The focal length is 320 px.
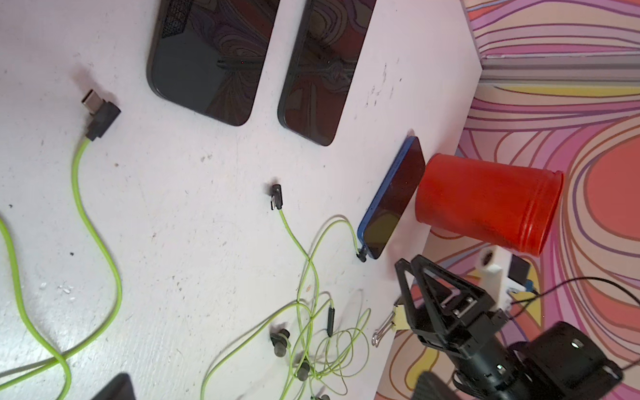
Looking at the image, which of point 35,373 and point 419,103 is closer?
point 35,373

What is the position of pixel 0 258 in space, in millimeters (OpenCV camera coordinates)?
(-146, 25, 127)

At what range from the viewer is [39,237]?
0.138 meters

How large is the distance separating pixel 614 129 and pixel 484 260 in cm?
30.1

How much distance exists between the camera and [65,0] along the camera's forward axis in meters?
0.129

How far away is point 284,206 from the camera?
27.8cm

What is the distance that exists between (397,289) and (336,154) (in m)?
0.301

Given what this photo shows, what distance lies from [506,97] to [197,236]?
0.620 meters

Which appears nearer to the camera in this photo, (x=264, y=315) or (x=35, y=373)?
(x=35, y=373)

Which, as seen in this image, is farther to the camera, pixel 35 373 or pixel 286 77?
pixel 286 77

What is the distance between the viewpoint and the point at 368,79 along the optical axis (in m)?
0.337

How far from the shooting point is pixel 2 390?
133mm

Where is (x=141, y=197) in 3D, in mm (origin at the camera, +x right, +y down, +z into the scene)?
(-104, -1, 175)

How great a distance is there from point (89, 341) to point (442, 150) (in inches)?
20.47

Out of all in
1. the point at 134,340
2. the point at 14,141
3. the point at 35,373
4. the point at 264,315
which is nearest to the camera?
the point at 14,141

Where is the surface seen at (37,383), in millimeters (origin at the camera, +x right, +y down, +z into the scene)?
(-151, 92, 149)

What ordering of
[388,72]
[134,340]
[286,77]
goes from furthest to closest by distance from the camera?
1. [388,72]
2. [286,77]
3. [134,340]

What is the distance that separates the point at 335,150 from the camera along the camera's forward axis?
12.58 inches

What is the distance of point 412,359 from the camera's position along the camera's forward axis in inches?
24.72

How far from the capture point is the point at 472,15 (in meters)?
0.544

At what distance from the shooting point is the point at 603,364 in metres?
0.386

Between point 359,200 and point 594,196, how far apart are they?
39.8 centimetres

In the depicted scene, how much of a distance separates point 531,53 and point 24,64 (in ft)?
2.238
